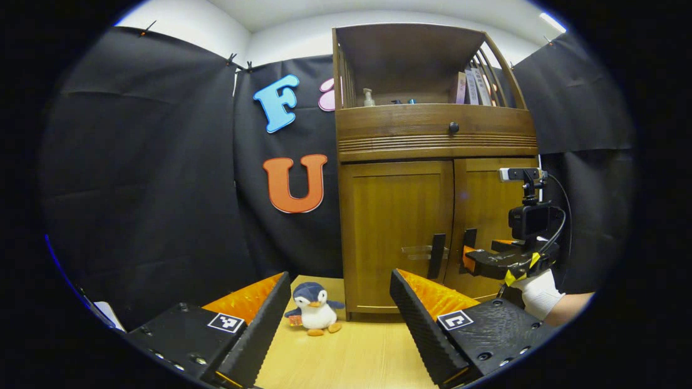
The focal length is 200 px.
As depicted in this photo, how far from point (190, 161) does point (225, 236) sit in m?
0.38

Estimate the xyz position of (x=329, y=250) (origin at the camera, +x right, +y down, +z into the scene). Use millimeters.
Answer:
(-77, 292, 884)

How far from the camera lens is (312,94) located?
82.0 cm

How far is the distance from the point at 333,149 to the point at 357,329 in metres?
0.79

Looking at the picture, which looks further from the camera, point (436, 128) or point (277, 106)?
point (277, 106)

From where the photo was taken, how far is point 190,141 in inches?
23.02

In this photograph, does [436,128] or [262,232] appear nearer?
[436,128]

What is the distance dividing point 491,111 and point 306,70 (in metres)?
0.86

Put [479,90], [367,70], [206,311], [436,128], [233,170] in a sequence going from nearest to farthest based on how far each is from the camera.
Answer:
[206,311] < [436,128] < [479,90] < [367,70] < [233,170]

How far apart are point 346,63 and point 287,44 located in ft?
2.27

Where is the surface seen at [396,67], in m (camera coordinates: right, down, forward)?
(0.208, -0.575, 0.635)

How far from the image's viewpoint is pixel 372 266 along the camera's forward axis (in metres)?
0.47

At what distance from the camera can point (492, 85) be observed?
1.451 feet

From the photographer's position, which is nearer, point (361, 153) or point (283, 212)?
point (361, 153)

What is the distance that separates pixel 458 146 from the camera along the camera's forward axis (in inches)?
14.81

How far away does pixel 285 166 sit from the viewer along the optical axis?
851 mm

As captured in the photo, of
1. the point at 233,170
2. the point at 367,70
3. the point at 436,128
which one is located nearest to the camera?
the point at 436,128

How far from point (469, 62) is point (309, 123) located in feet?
2.53

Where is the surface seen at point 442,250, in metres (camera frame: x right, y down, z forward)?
(0.224, 0.150, 0.412)

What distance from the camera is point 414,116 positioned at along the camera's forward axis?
390 millimetres

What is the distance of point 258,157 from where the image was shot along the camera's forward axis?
843 mm

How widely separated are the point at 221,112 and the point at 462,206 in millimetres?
992

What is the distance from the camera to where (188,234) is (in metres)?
0.56
